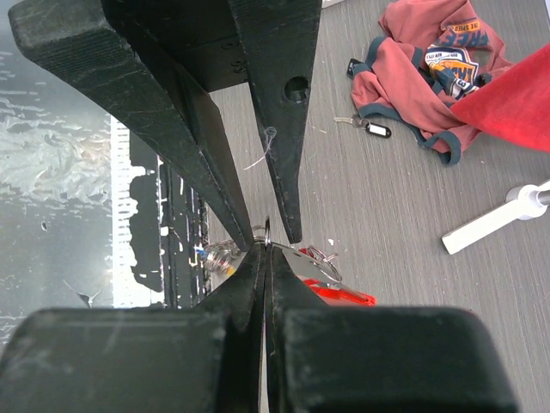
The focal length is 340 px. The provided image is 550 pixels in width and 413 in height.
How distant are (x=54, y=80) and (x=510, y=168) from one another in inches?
30.82

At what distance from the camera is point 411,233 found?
55.5 centimetres

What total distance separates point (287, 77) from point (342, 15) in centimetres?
62.0

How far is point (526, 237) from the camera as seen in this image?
0.583 metres

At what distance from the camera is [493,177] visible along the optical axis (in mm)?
595

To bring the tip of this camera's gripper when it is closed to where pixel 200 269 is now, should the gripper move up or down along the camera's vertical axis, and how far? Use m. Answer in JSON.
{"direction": "down", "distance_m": 0.070}

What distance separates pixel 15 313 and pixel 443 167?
0.694m

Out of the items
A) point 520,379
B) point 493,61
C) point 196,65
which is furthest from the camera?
point 493,61

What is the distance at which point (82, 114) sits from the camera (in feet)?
1.689

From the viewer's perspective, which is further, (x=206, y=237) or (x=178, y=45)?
(x=206, y=237)

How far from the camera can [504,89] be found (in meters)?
0.396

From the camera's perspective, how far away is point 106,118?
1.701 feet

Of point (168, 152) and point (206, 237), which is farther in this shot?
point (206, 237)

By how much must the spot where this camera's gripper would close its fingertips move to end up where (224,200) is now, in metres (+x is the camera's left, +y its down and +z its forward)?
(0.016, -0.022, -0.014)

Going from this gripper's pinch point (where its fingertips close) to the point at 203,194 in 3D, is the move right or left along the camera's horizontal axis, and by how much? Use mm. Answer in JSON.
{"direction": "left", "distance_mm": 24}

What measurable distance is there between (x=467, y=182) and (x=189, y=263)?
1.609 ft

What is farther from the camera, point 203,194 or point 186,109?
point 203,194

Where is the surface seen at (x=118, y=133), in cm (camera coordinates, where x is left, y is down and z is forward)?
(23.4, -11.8, 51.7)

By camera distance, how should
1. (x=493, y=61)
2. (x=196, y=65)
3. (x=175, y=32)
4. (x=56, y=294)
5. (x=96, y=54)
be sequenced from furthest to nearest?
(x=493, y=61) → (x=56, y=294) → (x=196, y=65) → (x=175, y=32) → (x=96, y=54)

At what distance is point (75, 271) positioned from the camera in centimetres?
47.4

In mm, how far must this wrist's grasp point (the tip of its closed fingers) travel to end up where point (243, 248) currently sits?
16

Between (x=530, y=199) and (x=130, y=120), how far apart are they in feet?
2.172

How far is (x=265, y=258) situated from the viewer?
12.2 cm

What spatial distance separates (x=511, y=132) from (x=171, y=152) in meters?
0.513

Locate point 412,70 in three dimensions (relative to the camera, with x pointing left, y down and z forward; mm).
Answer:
(-230, -227, 543)

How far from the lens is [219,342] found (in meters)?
0.041

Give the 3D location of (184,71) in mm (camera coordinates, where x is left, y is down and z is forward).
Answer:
(32, -51, 124)
